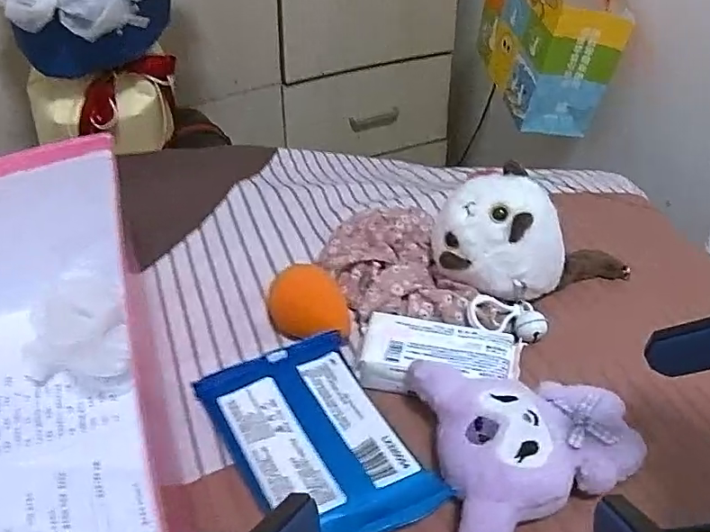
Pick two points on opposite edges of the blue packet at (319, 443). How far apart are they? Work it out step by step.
True span ≈ 7.0 cm
Edges: (248, 486), (377, 409)
Span in the image = sqrt((377 - 248)^2 + (486 - 409)^2) = 150 px
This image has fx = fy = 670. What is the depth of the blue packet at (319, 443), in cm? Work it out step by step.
Distance = focal length * true span / span in the image = 670 * 7.0 / 150 = 31.3 cm
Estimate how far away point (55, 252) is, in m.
0.352
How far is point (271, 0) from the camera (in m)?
0.920
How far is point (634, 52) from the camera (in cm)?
79.9
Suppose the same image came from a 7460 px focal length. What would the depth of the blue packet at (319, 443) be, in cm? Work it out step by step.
Distance = focal length * true span / span in the image = 7460 * 7.0 / 150 = 348.1 cm
